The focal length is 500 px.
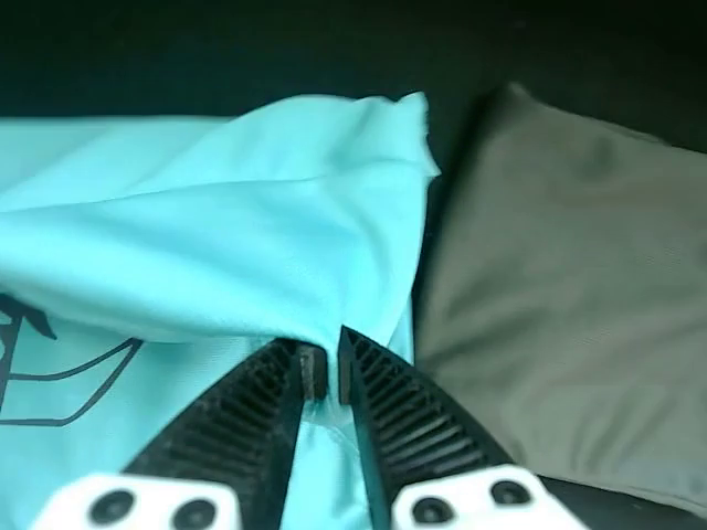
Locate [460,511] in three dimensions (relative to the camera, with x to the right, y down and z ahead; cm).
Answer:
(1.6, 3.7, 7.4)

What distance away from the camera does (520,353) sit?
0.23m

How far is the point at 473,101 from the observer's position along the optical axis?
0.23m

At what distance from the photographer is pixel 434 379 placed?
0.22 m

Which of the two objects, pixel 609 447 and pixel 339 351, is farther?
pixel 609 447

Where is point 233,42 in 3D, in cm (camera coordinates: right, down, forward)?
(-4.9, -9.3, 21.8)

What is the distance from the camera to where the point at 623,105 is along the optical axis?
0.23 metres

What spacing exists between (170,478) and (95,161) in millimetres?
155

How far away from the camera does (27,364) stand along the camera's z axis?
20.8 cm

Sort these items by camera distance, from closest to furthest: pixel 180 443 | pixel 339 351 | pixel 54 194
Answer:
pixel 180 443 → pixel 339 351 → pixel 54 194

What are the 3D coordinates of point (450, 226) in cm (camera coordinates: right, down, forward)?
(4.6, -1.4, 22.7)

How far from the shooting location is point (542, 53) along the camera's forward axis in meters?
0.23

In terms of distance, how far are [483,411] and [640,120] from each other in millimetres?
150

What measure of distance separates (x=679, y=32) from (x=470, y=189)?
4.78 inches

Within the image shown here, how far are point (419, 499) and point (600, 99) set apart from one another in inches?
8.47

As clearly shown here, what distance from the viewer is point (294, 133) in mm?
206

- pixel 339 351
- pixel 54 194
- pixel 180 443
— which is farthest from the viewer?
pixel 54 194

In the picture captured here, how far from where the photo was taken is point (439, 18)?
222mm

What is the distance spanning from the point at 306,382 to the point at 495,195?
143 millimetres

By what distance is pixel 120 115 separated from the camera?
0.22 metres

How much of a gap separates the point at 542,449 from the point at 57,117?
255 millimetres

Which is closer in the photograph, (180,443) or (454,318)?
(180,443)

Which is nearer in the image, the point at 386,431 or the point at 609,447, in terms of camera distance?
the point at 386,431
